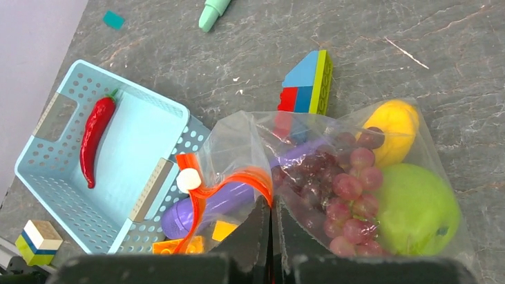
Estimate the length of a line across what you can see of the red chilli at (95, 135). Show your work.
True span ≈ 14.4 cm
Opposite edges: (84, 177), (106, 96)
Span in the image = √((106 − 84)² + (177 − 96)²) = 84 px
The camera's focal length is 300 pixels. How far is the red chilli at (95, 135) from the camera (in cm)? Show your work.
Depth = focal length × true span / span in the image = 300 × 14.4 / 84 = 51.4 cm
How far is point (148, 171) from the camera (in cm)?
46.1
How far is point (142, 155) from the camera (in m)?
0.48
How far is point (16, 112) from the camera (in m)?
0.68
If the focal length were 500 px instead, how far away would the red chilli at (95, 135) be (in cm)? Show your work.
Depth = focal length × true span / span in the image = 500 × 14.4 / 84 = 85.7 cm
